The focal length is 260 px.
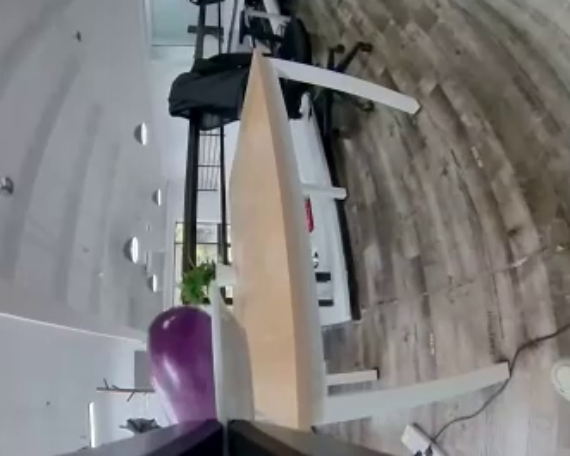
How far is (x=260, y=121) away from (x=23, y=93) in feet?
13.192

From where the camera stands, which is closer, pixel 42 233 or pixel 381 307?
pixel 381 307

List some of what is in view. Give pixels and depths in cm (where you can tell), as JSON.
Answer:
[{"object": "plate", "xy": [224, 358]}, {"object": "table", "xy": [272, 238], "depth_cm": 60.2}, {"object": "eggplant", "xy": [181, 365]}]

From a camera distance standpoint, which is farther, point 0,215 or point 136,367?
point 136,367

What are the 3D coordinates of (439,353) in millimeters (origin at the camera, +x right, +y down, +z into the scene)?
(603, 430, 867)

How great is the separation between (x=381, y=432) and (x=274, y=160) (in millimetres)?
1296

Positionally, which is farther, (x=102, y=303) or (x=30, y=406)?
(x=102, y=303)

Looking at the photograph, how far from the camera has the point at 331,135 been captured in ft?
6.202

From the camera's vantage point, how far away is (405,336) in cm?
105.3

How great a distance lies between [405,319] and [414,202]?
0.496 m

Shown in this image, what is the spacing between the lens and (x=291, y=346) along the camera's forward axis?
1.398ft

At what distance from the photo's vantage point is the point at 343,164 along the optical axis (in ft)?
5.692

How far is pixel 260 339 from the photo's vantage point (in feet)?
2.033

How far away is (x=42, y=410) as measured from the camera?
2.127 meters

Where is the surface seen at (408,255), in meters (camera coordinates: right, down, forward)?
(0.539, 0.101, 1.124)

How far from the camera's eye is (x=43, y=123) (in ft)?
9.757

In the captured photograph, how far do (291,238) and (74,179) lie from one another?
5.254 meters

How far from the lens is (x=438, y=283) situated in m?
0.951
